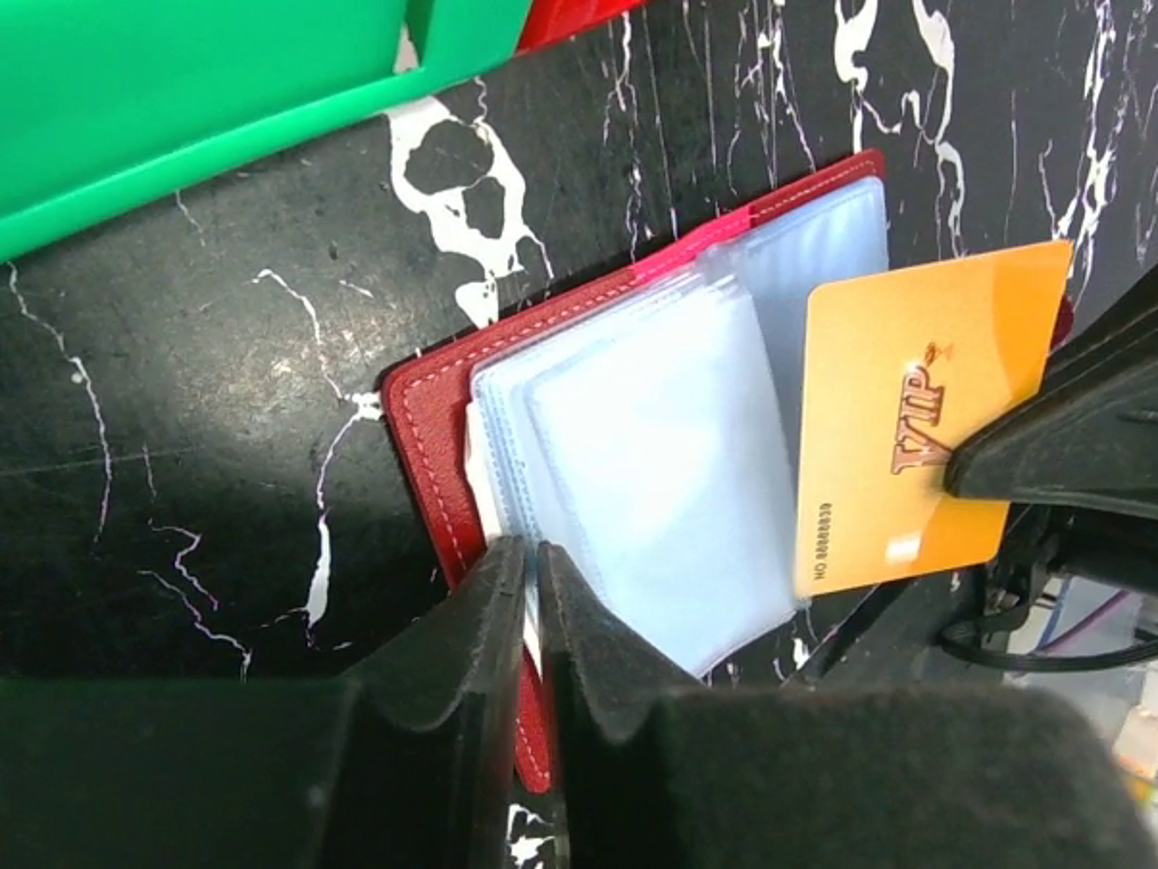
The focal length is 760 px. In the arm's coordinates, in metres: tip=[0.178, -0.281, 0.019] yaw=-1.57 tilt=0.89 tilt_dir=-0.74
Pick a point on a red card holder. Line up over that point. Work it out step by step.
Red card holder: pixel (424, 389)
Where the gripper would land: (506, 550)
Gap right in the picture ≈ -0.021 m
Gap up in the picture ≈ 0.035 m
Picture right, in the arm's axes = (cos(yaw), sin(yaw)) = (cos(-1.57), sin(-1.57)) = (0.001, -1.000)
Picture up, in the arm's axes = (-sin(yaw), cos(yaw)) = (1.000, 0.001)
Move = gap right × picture right + gap up × picture up = -0.021 × (0.001, -1.000) + 0.035 × (1.000, 0.001) = (0.035, 0.021) m
New position = tip + move = (0.178, -0.281) + (0.035, 0.021) = (0.213, -0.260) m
Length of the move = √(0.035² + 0.021²) = 0.041 m
Lined up to begin with (within 0.02 m)? 0.041 ≥ 0.02, so no
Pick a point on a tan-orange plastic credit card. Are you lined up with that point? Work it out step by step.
Tan-orange plastic credit card: pixel (924, 350)
Where the gripper would land: (506, 550)
Gap right in the picture ≈ 0.076 m
Gap up in the picture ≈ 0.039 m
Picture right, in the arm's axes = (cos(yaw), sin(yaw)) = (cos(-1.57), sin(-1.57)) = (0.001, -1.000)
Picture up, in the arm's axes = (-sin(yaw), cos(yaw)) = (1.000, 0.001)
Move = gap right × picture right + gap up × picture up = 0.076 × (0.001, -1.000) + 0.039 × (1.000, 0.001) = (0.039, -0.076) m
New position = tip + move = (0.178, -0.281) + (0.039, -0.076) = (0.217, -0.357) m
Length of the move = √(0.039² + (-0.076)²) = 0.085 m
Lined up (within 0.02 m)? 0.085 ≥ 0.02, so no
